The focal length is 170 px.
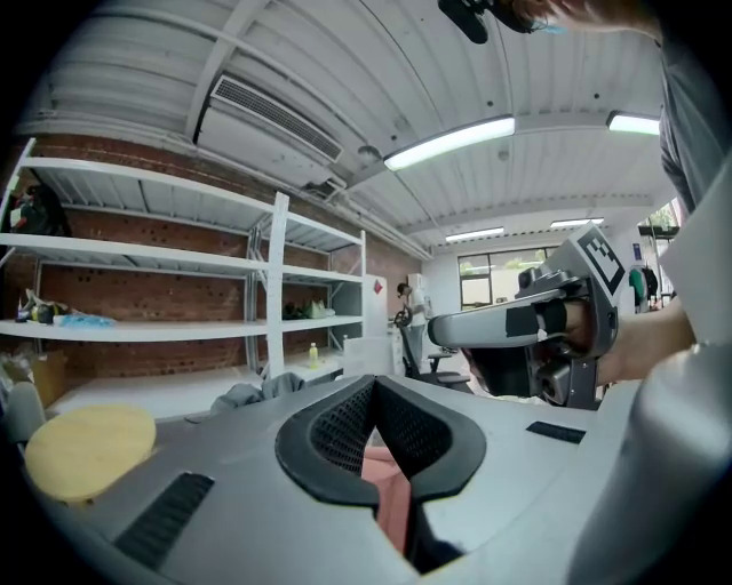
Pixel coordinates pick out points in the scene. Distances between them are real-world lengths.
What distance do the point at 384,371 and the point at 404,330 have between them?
1.422ft

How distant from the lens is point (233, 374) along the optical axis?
3.593 ft

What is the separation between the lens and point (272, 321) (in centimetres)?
104.8

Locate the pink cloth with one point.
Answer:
(389, 487)

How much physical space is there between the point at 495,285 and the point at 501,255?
869mm

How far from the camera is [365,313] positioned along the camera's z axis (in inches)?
71.98

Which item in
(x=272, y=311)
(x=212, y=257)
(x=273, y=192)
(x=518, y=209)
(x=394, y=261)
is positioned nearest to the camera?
(x=212, y=257)

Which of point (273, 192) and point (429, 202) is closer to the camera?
point (273, 192)

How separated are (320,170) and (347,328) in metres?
1.750

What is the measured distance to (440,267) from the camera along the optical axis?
5.021 metres

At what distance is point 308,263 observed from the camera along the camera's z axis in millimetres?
2016

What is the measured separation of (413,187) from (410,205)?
469 mm

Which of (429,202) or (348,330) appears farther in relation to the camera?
(429,202)

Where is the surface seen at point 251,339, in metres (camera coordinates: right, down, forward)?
(-1.068, 0.437, 1.365)

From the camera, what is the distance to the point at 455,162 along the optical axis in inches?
67.19

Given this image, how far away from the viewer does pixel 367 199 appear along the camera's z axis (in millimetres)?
2610

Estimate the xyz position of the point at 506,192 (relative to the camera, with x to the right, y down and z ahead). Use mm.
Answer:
(2193, -1594, 2097)

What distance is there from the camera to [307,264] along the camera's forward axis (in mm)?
2000
